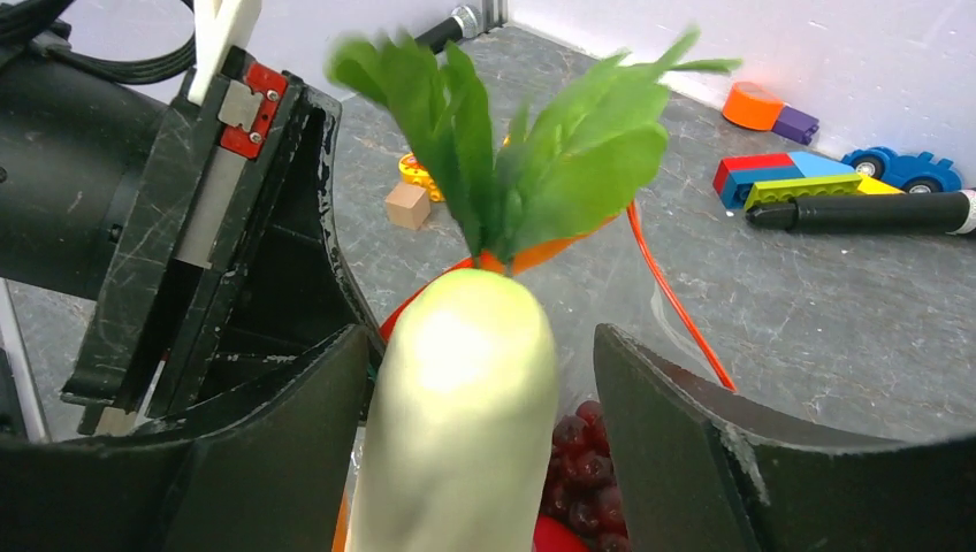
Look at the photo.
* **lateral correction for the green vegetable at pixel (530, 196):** Right.
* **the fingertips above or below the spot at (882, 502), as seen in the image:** Above.
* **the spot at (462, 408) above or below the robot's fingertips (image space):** Below.
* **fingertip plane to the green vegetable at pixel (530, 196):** 0.02 m.
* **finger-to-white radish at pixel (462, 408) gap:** 0.03 m.
